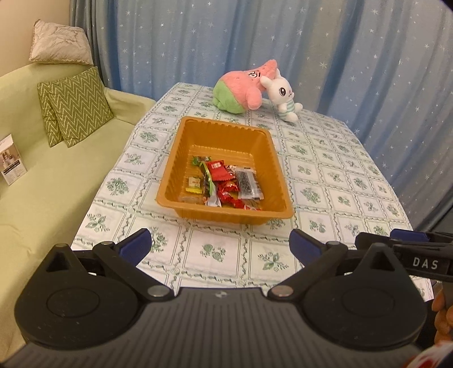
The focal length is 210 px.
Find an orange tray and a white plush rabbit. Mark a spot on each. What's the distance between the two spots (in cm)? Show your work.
Orange tray: at (246, 146), depth ≈ 51.7 cm
White plush rabbit: at (279, 90), depth ≈ 62.9 cm
Offset in the image plane ≈ 24.5 cm
Depth offset = 62.9 - 51.7 = 11.2 cm
Straight-line distance = sqrt(offset in the image plane^2 + depth offset^2) = sqrt(24.5^2 + 11.2^2) = 26.9 cm
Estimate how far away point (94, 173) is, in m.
0.833
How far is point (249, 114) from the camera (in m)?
0.696
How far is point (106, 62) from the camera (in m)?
1.070
